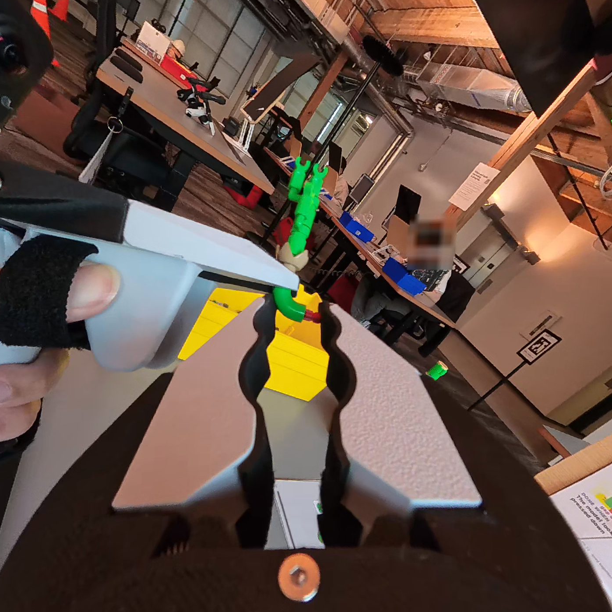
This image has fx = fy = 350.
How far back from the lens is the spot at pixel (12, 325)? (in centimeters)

approx. 10.7 centimeters

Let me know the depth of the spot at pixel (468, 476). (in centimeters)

approx. 6.6 centimeters

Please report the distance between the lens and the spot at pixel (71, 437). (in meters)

approx. 0.286 meters

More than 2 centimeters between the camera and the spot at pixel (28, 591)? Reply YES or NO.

YES

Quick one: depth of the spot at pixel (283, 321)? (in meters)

approx. 0.674 meters

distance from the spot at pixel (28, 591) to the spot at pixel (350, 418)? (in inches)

approx. 2.4 inches

